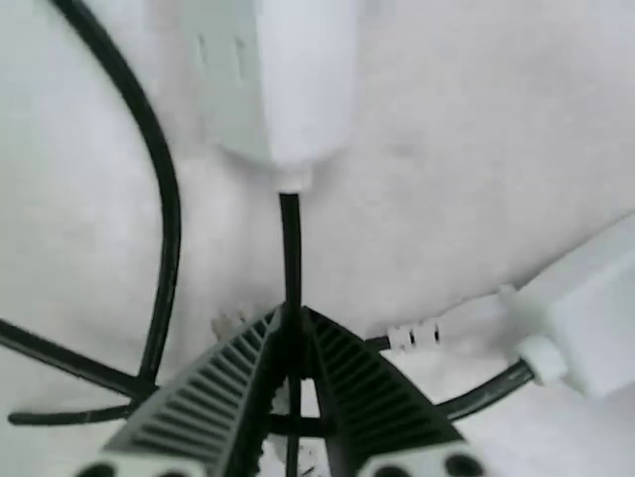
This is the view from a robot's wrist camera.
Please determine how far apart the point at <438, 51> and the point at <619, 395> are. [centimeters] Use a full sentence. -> As the crow flies, the point at <438, 51> to the point at <619, 395> is 15.0 cm.
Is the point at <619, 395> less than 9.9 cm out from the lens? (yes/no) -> no
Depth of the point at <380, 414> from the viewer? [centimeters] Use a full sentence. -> The estimated depth of the point at <380, 414> from the camera is 8.5 cm.
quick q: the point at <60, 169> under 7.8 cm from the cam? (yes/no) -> no
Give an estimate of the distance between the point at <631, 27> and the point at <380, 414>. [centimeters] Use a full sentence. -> The point at <380, 414> lies at a distance from the point at <631, 27> of about 10.0 cm.
